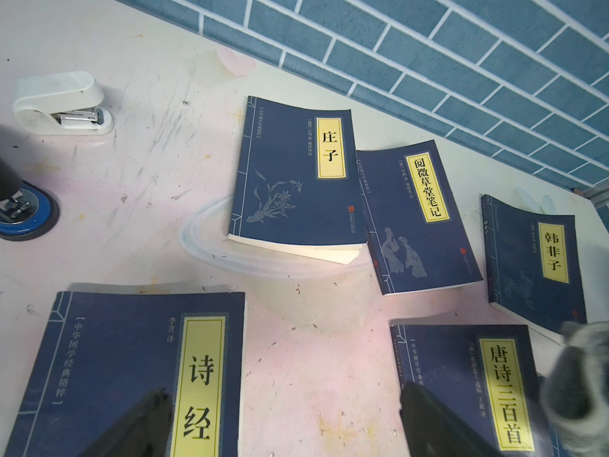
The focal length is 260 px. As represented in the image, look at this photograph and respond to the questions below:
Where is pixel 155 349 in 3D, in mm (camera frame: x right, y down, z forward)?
(-100, 75, 159)

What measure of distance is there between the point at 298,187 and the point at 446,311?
0.217 meters

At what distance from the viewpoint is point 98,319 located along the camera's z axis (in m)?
0.162

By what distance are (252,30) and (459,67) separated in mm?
311

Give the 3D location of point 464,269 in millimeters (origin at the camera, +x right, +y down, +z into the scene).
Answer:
(184, 47, 311)

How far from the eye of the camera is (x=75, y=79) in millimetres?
198

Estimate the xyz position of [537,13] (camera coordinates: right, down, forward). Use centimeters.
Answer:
(29.1, -25.3, 36.6)

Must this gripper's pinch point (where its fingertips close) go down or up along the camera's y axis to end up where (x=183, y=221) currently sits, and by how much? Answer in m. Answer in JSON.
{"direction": "up", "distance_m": 0.061}

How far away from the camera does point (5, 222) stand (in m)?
0.165

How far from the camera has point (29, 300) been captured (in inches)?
6.31

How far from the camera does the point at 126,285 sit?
0.613 feet

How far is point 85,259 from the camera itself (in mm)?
183

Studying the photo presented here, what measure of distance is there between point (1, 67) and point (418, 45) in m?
0.479

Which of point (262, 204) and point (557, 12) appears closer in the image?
point (262, 204)

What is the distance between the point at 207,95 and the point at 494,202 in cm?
44.3

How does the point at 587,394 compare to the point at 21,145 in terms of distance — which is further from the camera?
the point at 21,145

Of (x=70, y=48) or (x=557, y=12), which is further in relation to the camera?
(x=557, y=12)

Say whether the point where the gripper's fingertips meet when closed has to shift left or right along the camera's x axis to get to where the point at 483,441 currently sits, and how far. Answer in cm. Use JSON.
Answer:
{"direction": "right", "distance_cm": 5.2}

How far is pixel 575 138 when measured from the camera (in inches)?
20.70

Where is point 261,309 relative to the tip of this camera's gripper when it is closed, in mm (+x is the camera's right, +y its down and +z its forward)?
(-31, 11, 128)

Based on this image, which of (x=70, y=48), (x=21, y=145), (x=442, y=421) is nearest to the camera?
(x=442, y=421)

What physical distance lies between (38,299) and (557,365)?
0.361 meters

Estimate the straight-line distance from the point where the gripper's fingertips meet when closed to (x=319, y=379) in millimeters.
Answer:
139

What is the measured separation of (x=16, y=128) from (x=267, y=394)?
0.294 metres

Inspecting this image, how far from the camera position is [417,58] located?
1.336 ft

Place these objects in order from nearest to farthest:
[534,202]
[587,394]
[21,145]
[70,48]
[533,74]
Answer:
[587,394] < [21,145] < [70,48] < [533,74] < [534,202]

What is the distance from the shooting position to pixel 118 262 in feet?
0.627
